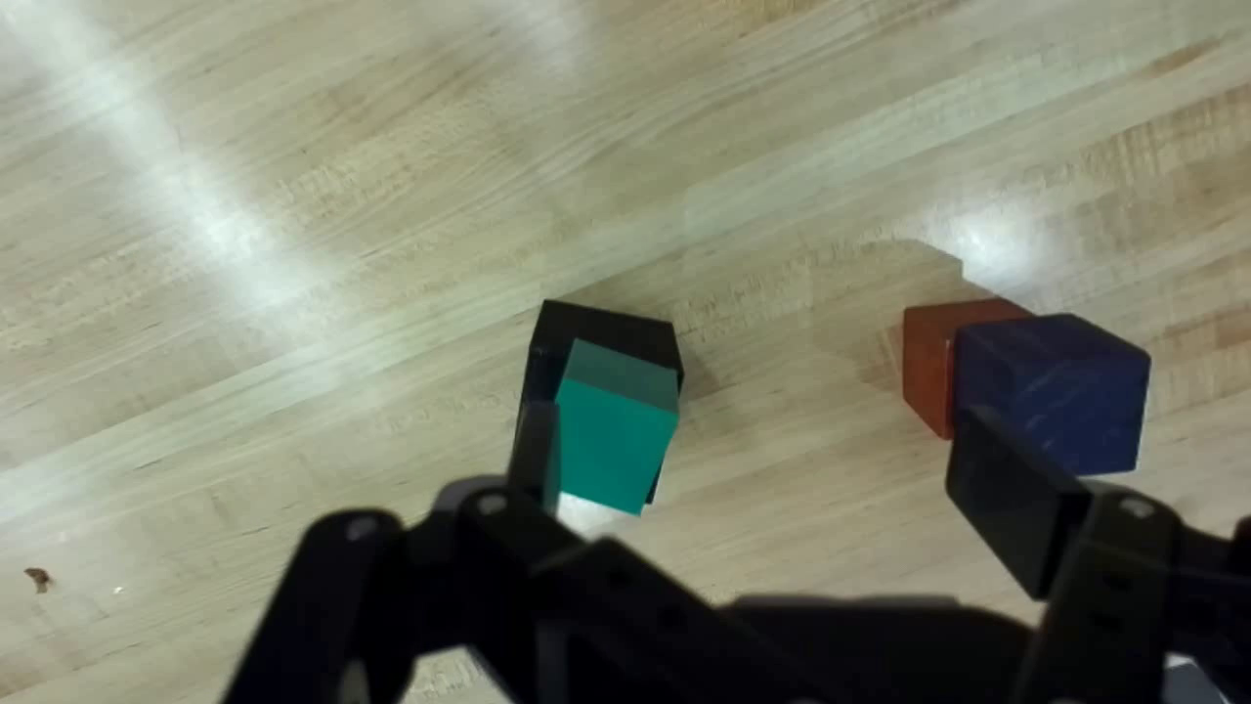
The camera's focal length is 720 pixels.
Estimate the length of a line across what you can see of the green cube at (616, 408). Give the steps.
True size ≈ 5.9 cm
Edge pixels: (587, 499), (633, 358)
Size in the image = √((633 - 587)² + (499 - 358)²) = 148 px
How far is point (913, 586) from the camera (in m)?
0.415
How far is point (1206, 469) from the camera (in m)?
0.386
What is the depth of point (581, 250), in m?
0.351
